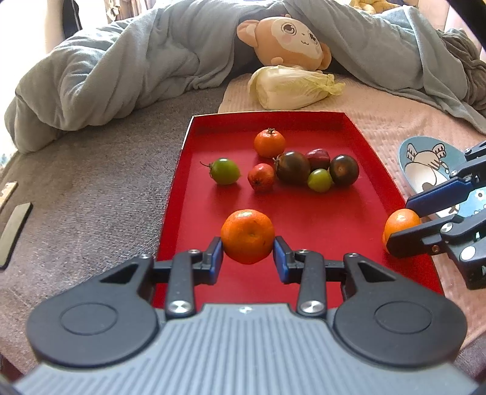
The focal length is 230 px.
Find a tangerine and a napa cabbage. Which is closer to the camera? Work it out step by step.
Tangerine: at (269, 143), depth ~ 27.7 cm
Napa cabbage: at (288, 87), depth ~ 35.3 cm
Compare the depths: 27.7 < 35.3
Answer: tangerine
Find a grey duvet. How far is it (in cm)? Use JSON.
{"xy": [121, 70], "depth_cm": 35.9}
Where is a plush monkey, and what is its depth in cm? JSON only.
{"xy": [285, 40], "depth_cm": 40.1}
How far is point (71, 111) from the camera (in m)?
0.32
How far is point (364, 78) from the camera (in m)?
0.48
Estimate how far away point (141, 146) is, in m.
0.35
